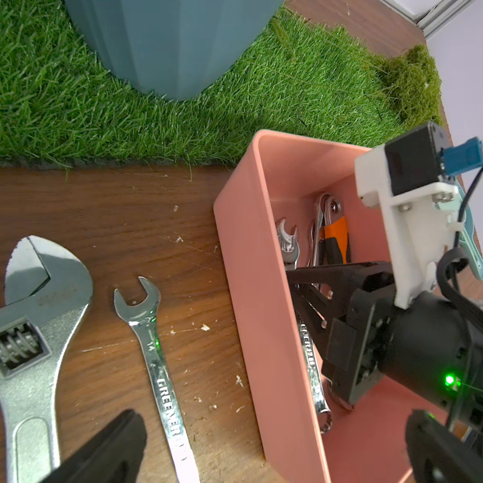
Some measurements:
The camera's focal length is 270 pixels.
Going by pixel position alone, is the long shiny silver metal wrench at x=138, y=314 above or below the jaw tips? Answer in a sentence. The long shiny silver metal wrench at x=138, y=314 appears above the jaw tips in the photo.
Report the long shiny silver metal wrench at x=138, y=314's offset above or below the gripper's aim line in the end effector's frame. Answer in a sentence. In the tool frame, the vertical correction needed to align with the long shiny silver metal wrench at x=138, y=314 is 2.9 cm down.
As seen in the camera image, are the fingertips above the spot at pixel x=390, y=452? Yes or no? Yes.
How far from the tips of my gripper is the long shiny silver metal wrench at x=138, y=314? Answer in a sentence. The separation between the fingertips and the long shiny silver metal wrench at x=138, y=314 measures 12.8 cm.
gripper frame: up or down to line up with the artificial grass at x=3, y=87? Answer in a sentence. To aim directly at the artificial grass at x=3, y=87, the end effector must shift, in its own frame, up.
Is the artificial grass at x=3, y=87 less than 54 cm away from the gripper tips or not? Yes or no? yes
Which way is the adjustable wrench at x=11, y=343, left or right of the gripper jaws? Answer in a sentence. To bring the tool in line with the adjustable wrench at x=11, y=343, nudge it left.
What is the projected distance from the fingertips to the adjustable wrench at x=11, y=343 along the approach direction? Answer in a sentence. Projected onto the approach axis, the distance from the fingertips to the adjustable wrench at x=11, y=343 comes to 4.7 cm.
